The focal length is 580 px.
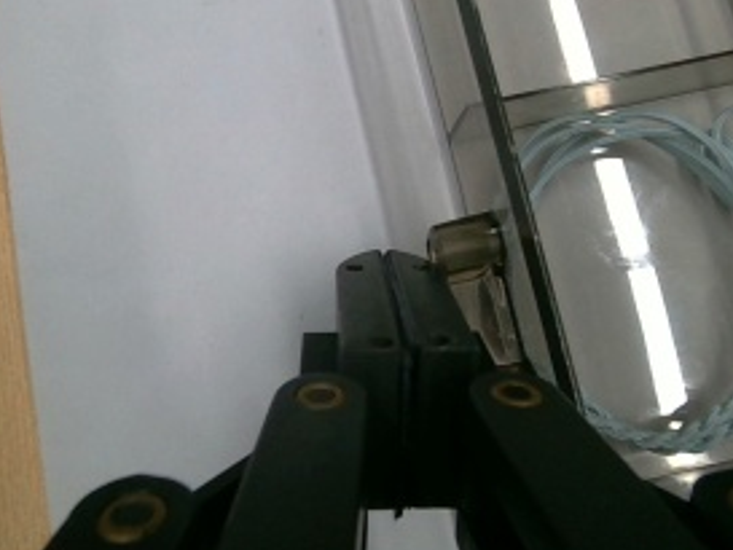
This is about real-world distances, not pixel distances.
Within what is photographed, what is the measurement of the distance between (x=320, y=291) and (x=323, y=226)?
0.012 m

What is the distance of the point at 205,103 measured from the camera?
113mm

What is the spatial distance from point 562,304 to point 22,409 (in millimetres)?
115

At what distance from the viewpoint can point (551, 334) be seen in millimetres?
83

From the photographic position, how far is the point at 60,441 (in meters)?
0.105

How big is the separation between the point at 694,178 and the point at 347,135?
0.231 ft

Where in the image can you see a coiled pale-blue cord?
[694,299]

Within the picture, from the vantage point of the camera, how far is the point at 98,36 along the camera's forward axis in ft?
0.368

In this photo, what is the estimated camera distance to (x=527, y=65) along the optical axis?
0.119 metres

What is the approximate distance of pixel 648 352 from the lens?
116mm

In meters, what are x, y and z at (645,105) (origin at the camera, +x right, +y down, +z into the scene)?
(0.057, -0.035, 0.121)

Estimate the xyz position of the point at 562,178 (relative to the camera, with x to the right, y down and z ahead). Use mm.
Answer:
(39, -19, 118)

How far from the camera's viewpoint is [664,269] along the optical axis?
0.118 m

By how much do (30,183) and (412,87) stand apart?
77mm

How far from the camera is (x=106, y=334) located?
4.22 inches

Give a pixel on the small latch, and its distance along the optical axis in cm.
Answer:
(465, 248), 9.6 cm
